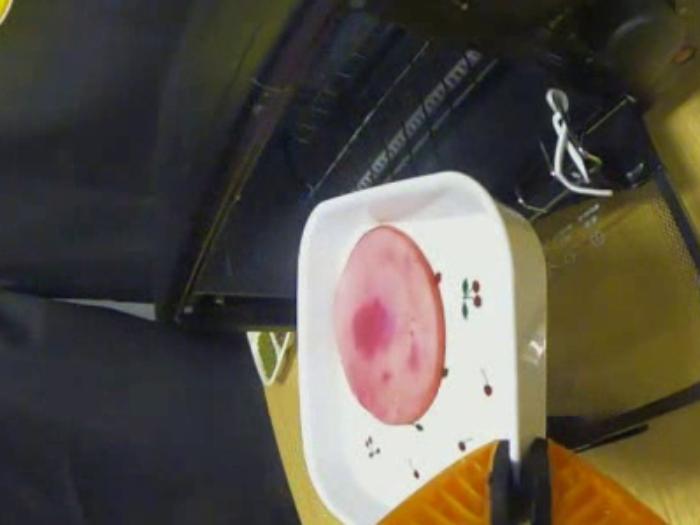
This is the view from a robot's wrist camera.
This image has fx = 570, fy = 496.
Distance, the surface at (85, 65) to the toaster oven seen at (383, 13)?

646 mm

Give the depth of the toaster oven seen at (383, 13) relative to the camera.

160 mm

I need to know: is the surface at (72, 144) nearer the camera than the surface at (85, 65) is?

no

Quick one: depth of the surface at (283, 309)?

380 mm

Say the depth of the surface at (635, 373).

248 mm

How far would I have to move to get from the surface at (72, 144) to the surface at (635, 373) in a straight line?

805 mm

what depth is the surface at (623, 71) at

178 mm

How far into the scene is the surface at (202, 381), counting from the camera?

791 mm

